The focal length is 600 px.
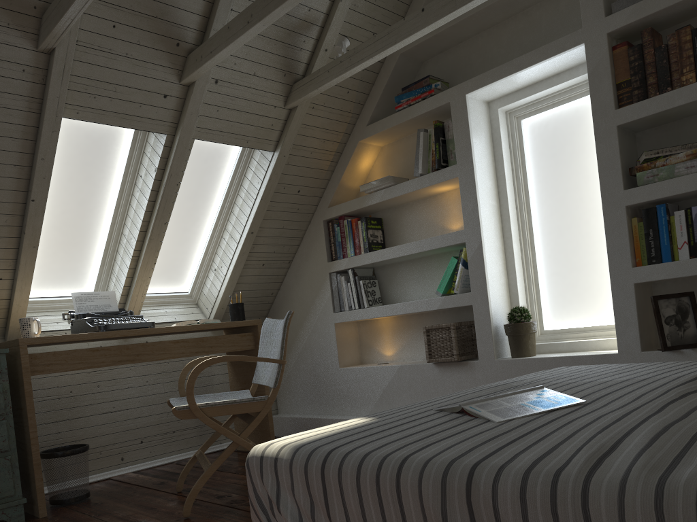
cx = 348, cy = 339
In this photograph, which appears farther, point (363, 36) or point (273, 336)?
point (363, 36)

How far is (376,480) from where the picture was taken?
100cm

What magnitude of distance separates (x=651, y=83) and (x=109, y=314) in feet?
9.13

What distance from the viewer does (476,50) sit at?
312 centimetres

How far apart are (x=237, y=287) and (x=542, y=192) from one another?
1939mm

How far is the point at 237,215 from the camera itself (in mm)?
3583

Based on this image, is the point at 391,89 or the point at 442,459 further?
the point at 391,89

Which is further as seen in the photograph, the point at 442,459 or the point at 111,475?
the point at 111,475

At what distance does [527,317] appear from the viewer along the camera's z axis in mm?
2903

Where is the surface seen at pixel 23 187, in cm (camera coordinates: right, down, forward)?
(-142, -66, 262)

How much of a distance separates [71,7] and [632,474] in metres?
2.25

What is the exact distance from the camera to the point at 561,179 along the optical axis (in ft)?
9.92

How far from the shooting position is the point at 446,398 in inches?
63.0

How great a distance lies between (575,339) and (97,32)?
8.23 feet

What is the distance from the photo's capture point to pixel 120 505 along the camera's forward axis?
8.97 feet

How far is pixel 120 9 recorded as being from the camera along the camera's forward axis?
7.75ft

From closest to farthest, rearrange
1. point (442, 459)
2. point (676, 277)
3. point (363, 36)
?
1. point (442, 459)
2. point (676, 277)
3. point (363, 36)

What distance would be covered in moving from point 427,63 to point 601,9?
1.08 meters

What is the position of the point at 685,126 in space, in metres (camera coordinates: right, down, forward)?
(1.39, -0.88, 2.47)

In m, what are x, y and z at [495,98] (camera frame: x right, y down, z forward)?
(0.75, -1.23, 3.05)

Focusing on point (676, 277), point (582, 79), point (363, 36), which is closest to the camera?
point (676, 277)

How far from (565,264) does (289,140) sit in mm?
1596

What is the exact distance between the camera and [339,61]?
2.82m
